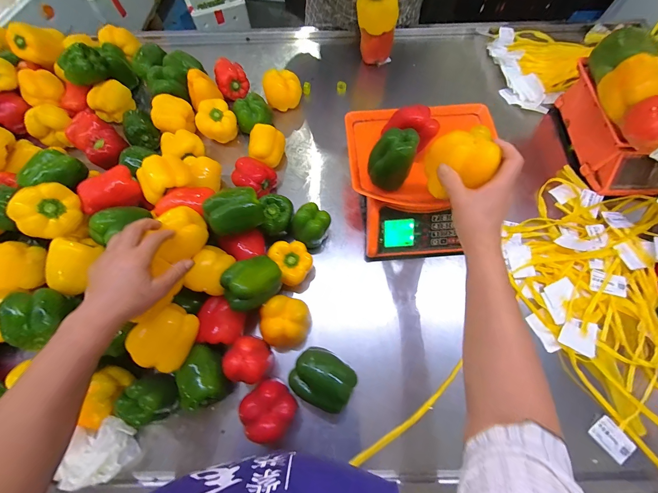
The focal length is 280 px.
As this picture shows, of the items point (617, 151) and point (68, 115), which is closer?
point (617, 151)

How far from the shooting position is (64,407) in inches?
12.25

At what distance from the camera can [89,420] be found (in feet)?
1.470

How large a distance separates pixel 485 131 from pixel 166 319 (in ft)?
1.707

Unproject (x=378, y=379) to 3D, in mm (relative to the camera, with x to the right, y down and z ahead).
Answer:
(154, 411, 877)

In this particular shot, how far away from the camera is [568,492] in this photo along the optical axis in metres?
0.223

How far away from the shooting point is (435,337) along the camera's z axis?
0.712 m

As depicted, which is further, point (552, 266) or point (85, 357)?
point (552, 266)

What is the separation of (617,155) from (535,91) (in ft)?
0.883

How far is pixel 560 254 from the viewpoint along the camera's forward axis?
0.591m

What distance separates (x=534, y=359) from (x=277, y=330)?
0.349 m

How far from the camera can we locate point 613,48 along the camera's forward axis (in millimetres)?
576

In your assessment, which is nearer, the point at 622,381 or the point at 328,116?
the point at 622,381

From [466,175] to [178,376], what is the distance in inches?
20.93

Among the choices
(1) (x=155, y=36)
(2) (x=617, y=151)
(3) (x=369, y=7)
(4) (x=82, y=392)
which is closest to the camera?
(4) (x=82, y=392)

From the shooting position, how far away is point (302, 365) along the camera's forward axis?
456 millimetres

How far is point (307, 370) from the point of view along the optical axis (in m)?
0.452

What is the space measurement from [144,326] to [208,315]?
93mm

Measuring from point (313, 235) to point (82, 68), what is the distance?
0.660 metres

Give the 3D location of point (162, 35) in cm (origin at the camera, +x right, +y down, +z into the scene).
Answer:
(-52.2, -65.9, 88.7)

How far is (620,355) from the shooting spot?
0.532 meters

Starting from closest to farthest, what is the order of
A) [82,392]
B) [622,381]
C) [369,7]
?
[82,392] → [622,381] → [369,7]

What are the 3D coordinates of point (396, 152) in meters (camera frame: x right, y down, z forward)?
(0.105, -0.146, 0.440)
